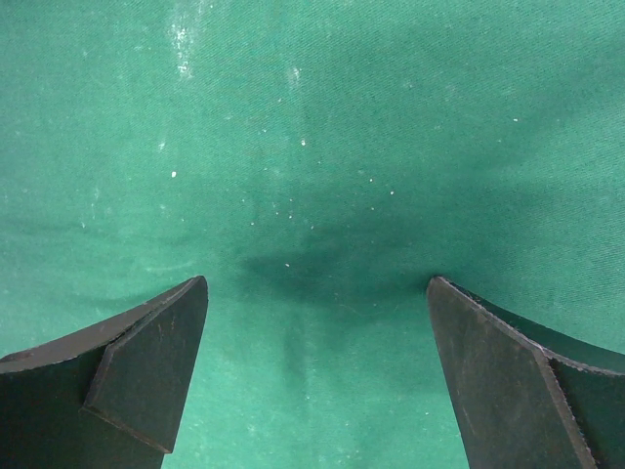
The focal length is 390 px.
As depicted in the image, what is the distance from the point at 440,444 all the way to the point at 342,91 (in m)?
0.16

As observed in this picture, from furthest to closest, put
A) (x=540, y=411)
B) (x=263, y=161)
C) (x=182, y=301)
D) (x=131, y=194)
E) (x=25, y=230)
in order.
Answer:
(x=25, y=230), (x=131, y=194), (x=263, y=161), (x=182, y=301), (x=540, y=411)

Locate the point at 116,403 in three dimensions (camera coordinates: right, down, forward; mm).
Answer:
(-45, 36, 83)

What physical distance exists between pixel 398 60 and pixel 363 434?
0.547 feet

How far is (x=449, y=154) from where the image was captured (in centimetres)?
12.9

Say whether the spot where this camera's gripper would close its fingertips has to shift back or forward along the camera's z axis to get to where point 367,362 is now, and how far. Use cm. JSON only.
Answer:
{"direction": "forward", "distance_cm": 2.2}

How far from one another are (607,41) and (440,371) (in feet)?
0.42

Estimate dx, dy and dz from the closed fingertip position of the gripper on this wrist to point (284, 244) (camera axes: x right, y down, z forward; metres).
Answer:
(-0.013, -0.016, 0.009)

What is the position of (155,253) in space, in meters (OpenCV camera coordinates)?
(-0.076, 0.006, 0.177)

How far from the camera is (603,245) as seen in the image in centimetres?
12.7

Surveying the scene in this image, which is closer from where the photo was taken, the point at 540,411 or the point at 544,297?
the point at 540,411

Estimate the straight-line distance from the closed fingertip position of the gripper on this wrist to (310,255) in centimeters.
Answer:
1.5

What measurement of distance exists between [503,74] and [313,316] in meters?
0.12

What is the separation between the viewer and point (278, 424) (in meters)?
0.20

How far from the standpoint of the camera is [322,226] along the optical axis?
0.15 meters

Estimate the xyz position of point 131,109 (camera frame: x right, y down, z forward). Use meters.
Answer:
(-0.076, -0.053, 0.153)

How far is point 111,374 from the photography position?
8.1 cm

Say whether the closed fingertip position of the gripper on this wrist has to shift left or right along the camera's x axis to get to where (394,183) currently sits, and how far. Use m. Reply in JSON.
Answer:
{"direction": "right", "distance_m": 0.028}

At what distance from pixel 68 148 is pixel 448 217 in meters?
0.16

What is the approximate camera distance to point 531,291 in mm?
139

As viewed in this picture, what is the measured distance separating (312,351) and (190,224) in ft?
0.26

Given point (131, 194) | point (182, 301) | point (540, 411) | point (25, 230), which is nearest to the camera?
point (540, 411)

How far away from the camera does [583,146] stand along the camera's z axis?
118 millimetres

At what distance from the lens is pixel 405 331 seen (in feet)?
0.52

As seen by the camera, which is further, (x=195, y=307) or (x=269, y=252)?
(x=269, y=252)

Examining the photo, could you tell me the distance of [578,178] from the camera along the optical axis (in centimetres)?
12.2

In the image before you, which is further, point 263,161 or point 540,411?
point 263,161
